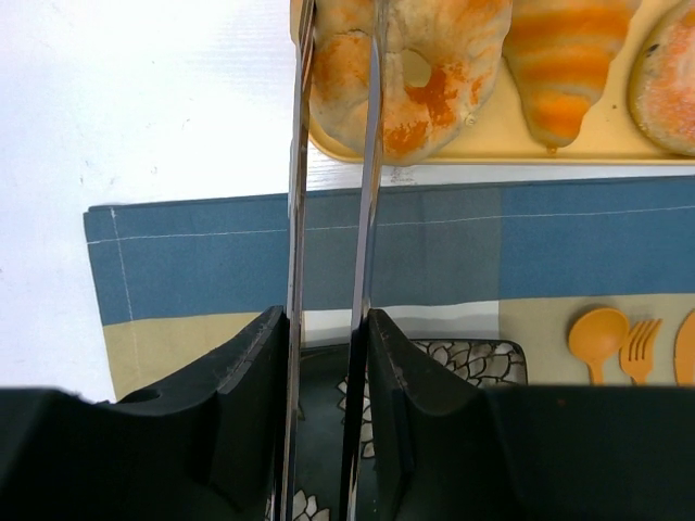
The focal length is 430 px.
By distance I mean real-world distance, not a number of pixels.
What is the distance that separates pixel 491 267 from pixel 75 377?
1.018 ft

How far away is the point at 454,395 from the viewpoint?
0.072 metres

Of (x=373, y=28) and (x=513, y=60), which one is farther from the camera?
(x=513, y=60)

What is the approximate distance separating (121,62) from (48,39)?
4.8 cm

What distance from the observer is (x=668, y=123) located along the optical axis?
0.251 m

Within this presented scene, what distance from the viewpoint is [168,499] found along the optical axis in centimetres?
5.9

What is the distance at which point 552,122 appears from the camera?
0.829 ft

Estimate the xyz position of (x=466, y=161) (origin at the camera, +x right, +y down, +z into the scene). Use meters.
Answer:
(0.080, -0.069, 0.275)

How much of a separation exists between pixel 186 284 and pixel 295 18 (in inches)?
7.38

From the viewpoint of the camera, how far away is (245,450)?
9.4 cm

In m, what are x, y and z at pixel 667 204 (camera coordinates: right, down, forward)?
(0.220, -0.043, 0.284)

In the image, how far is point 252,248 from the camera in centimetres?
29.1

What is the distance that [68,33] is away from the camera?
0.270m

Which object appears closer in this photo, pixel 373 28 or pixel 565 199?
pixel 373 28

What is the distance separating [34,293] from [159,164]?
13.1 centimetres

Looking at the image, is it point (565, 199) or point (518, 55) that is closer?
point (518, 55)

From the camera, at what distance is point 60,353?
1.003 ft
